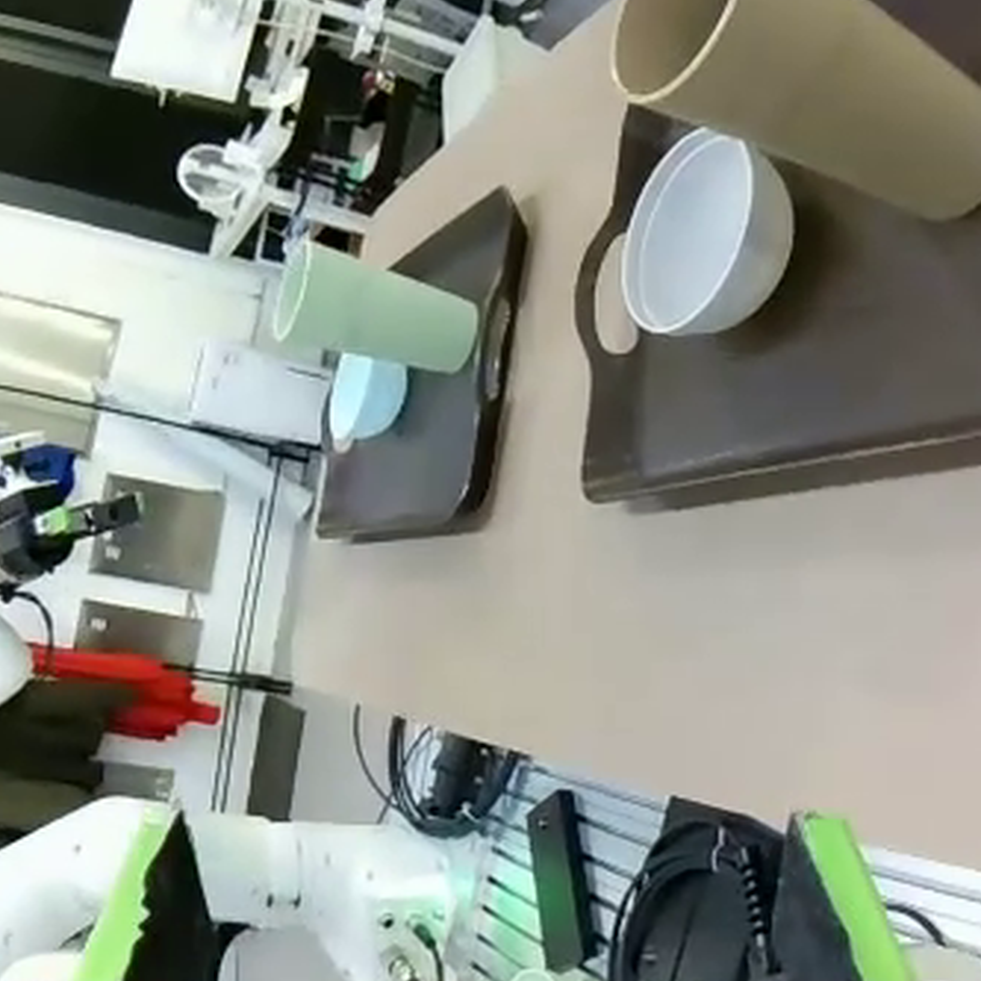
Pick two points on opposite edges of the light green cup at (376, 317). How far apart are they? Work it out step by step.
Physical span ≈ 6.9 cm
Endpoints: (370, 354), (385, 270)
Span in the image = √((385 − 370)² + (354 − 270)²) = 85 px
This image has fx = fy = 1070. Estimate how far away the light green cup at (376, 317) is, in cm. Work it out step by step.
Distance = focal length × physical span ÷ span in the image = 1070 × 6.9 ÷ 85 = 86.9 cm
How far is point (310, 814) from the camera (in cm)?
392.1
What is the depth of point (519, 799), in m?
0.981
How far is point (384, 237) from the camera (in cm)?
120.7
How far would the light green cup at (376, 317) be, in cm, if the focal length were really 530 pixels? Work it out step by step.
Distance = focal length × physical span ÷ span in the image = 530 × 6.9 ÷ 85 = 43.0 cm
